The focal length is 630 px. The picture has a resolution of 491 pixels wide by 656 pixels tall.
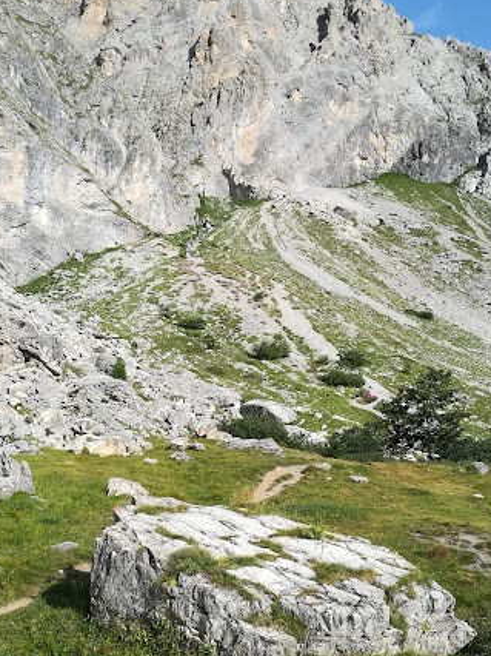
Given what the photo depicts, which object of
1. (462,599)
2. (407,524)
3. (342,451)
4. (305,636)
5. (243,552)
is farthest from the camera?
(342,451)

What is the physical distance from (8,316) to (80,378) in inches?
365

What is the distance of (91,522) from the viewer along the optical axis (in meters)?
21.9

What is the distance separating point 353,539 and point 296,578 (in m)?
4.31

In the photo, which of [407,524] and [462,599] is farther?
[407,524]

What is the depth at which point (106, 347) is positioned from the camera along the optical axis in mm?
59326

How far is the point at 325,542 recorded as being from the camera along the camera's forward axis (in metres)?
17.2

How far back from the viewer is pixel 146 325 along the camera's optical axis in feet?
258

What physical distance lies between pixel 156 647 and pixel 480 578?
1183cm

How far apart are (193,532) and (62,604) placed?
3.49 m

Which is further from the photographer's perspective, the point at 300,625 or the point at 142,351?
the point at 142,351

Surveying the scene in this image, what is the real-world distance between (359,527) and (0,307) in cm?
3833

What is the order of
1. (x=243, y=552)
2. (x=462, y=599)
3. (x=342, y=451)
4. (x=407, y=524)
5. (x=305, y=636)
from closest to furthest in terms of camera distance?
(x=305, y=636)
(x=243, y=552)
(x=462, y=599)
(x=407, y=524)
(x=342, y=451)

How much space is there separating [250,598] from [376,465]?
26.7 metres

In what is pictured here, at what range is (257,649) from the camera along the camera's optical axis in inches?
472

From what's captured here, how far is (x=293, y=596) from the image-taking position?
13.3m

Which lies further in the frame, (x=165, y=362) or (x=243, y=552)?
(x=165, y=362)

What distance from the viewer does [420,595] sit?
14815 millimetres

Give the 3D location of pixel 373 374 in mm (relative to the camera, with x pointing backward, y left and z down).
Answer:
(-69978, -14356, 5353)

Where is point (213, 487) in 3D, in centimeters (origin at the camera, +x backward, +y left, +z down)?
(-2998, 154, 769)

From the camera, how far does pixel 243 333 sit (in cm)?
7898

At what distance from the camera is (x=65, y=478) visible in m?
26.1

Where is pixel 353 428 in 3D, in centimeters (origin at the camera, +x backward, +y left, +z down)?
(-4845, -840, 791)
